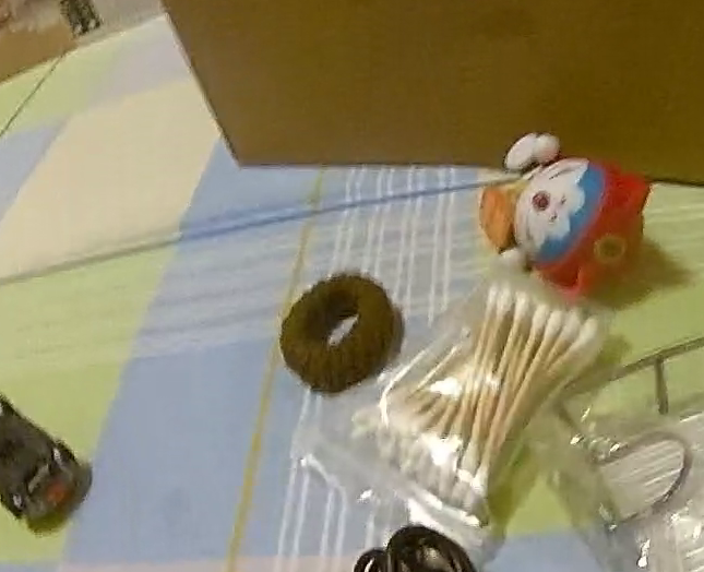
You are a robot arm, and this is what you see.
* **line length the point at <593, 477> to the Doraemon toy at <568, 218> (inches):** 3.6
* **the open cardboard box at <585, 38> z distance from camera (inches):** 11.3
* **the point at <293, 155> z-depth (inches):** 15.7
